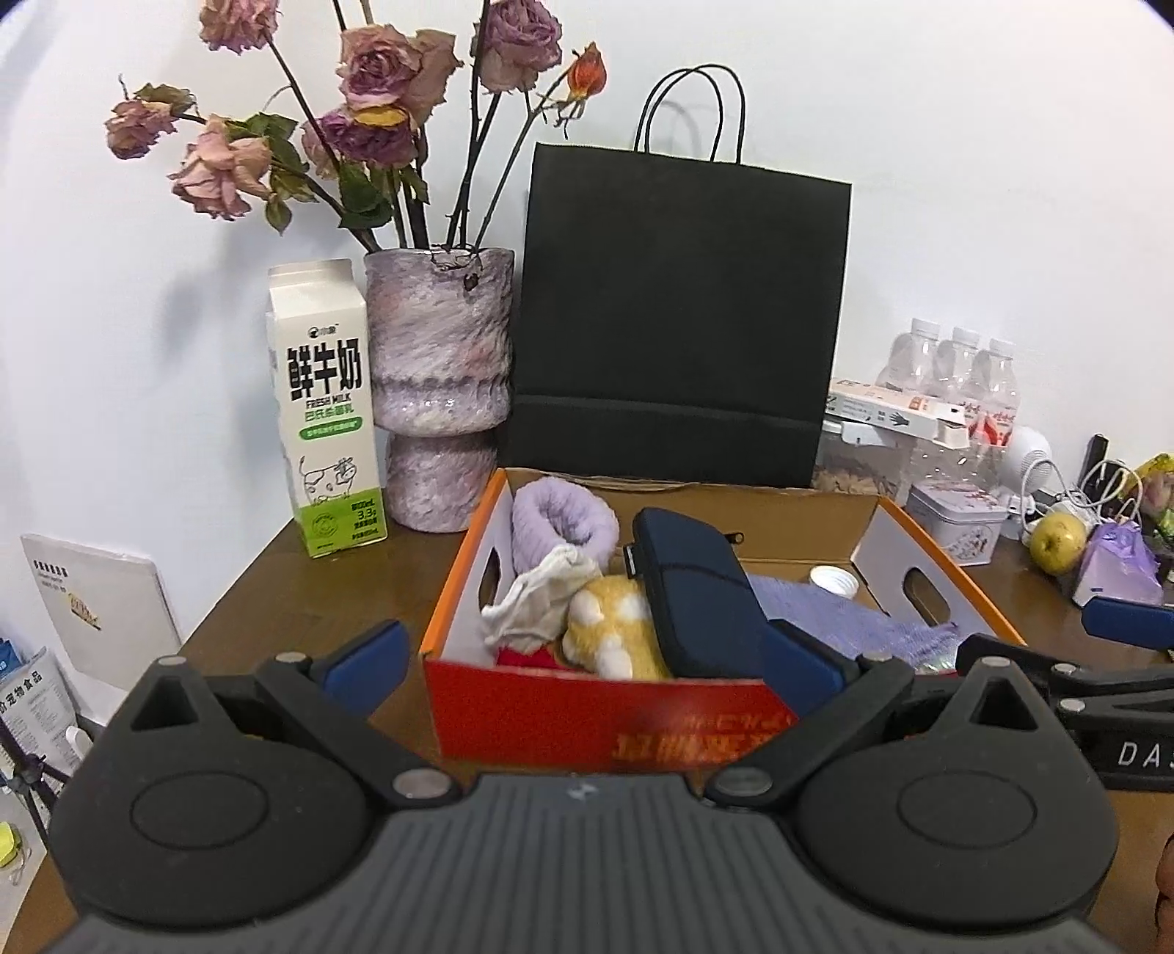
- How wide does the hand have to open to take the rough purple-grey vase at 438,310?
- 0.112 meters
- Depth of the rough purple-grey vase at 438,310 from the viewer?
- 0.385 meters
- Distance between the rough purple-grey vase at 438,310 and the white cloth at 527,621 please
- 0.241 meters
